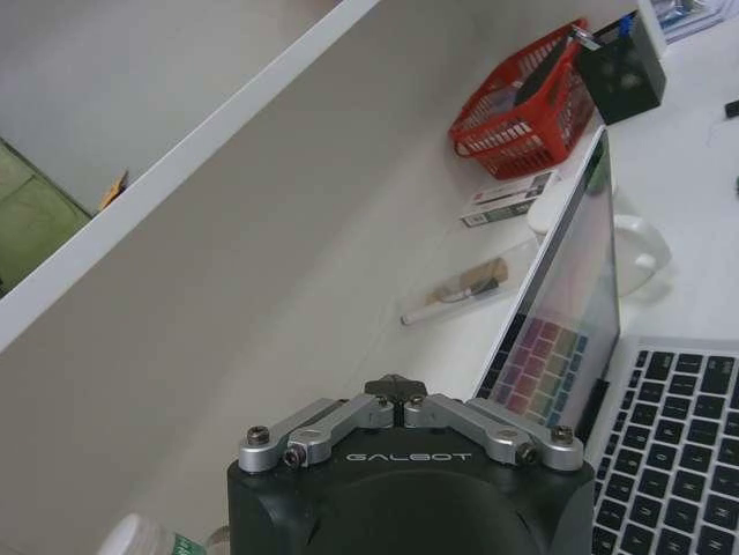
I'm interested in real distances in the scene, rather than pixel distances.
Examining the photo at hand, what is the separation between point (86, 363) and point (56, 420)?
0.173 feet

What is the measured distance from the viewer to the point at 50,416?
1.316 feet

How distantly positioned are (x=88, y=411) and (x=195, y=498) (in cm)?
13.8

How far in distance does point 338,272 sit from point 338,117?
0.20 meters

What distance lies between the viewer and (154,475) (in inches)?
17.38

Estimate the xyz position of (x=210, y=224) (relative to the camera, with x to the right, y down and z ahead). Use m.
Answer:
(-0.171, -0.063, 0.494)

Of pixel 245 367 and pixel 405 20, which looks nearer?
pixel 245 367

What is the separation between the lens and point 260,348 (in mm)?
519

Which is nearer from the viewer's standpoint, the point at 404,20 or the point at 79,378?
the point at 79,378

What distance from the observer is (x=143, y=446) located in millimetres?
440

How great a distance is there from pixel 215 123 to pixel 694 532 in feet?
1.36

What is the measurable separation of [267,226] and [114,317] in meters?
0.19

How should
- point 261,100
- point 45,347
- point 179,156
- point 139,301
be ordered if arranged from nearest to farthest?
point 179,156 → point 261,100 → point 45,347 → point 139,301

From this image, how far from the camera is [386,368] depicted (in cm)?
58.8

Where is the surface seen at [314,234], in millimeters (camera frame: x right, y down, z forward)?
(-68, -61, 571)

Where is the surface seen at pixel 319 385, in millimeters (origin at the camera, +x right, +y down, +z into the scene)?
(-61, 126, 559)

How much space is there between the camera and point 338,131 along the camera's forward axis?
0.59m

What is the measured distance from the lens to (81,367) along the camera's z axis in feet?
1.37

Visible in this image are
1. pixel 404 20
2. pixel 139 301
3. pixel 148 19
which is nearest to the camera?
pixel 139 301

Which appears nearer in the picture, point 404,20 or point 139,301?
point 139,301

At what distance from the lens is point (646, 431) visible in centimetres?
35.5

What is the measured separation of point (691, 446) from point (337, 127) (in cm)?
49.9

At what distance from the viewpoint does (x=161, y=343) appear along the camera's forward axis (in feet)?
1.51
